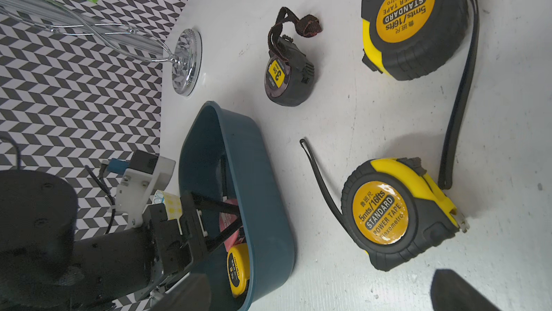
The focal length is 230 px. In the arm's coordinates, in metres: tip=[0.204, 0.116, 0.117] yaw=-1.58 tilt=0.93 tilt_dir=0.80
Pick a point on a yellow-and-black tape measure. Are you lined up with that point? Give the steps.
Yellow-and-black tape measure: at (398, 214)
Going straight down, the gripper lands at: (394, 243)
Offset right in the picture ≈ 0.004 m
Offset up in the picture ≈ 0.018 m
Picture right, in the arm's axes = (cos(yaw), sin(yaw)) = (cos(-1.58), sin(-1.58)) = (-0.009, -1.000)
Picture up, in the arm's axes = (-sin(yaw), cos(yaw)) = (1.000, -0.009)
Move = offset right × picture right + offset up × picture up = 0.004 × (-0.009, -1.000) + 0.018 × (1.000, -0.009) = (0.018, -0.004) m
New position = tip + move = (0.204, 0.116) + (0.018, -0.004) = (0.222, 0.112) m
Distance to move = √(0.018² + (-0.004)²) = 0.018 m
Lined up (within 0.02 m)? 0.018 < 0.02, so yes
